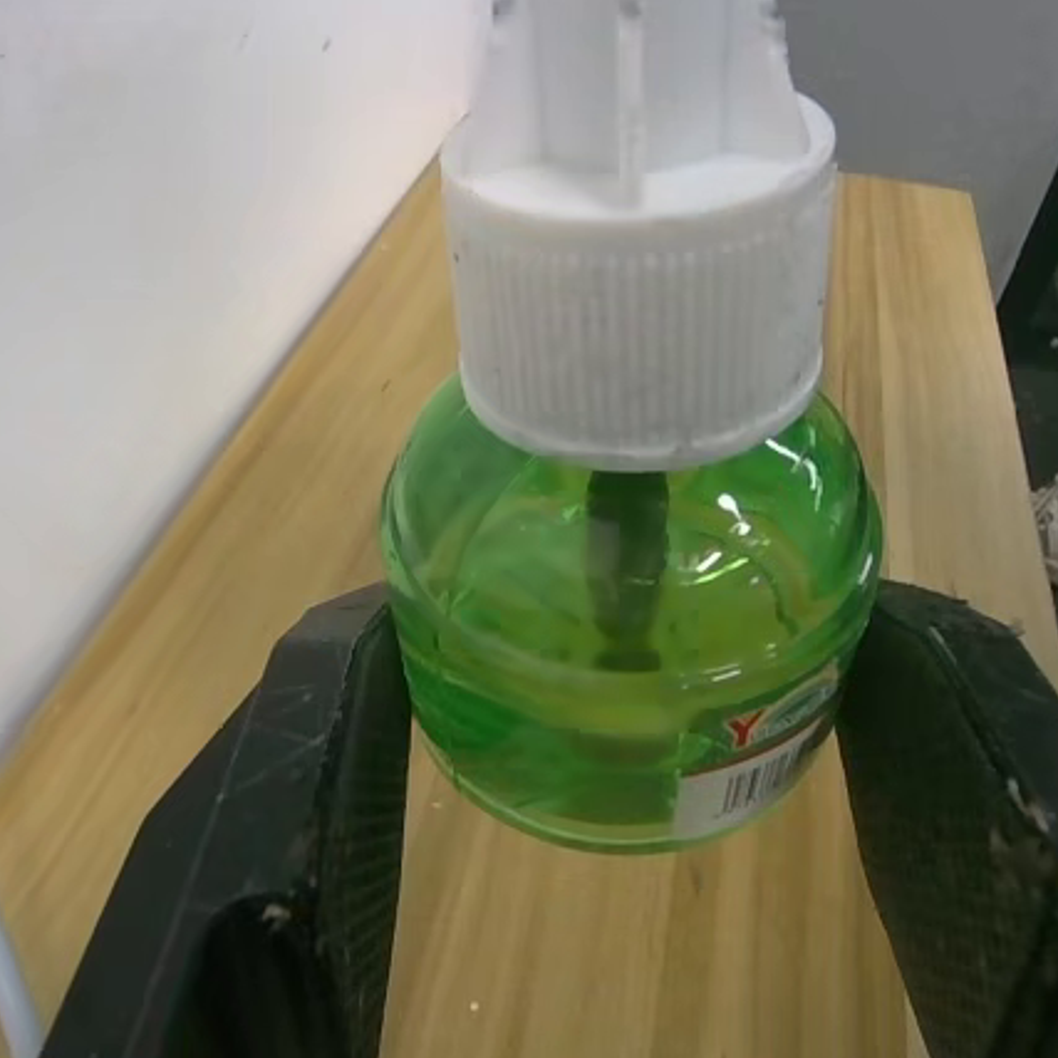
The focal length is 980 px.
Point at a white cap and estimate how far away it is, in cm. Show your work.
Position in the image: (642, 172)
Edges: (447, 203), (831, 203)
Size in the image = 831 − 447 = 384 px
Physical size ≈ 2.4 cm
Depth = focal length × physical size / size in the image = 980 × 2.4 / 384 = 6.1 cm
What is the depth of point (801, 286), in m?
0.062
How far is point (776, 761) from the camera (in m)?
0.081
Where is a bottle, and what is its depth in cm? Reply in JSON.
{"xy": [630, 524], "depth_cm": 7.1}
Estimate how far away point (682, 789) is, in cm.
7.9
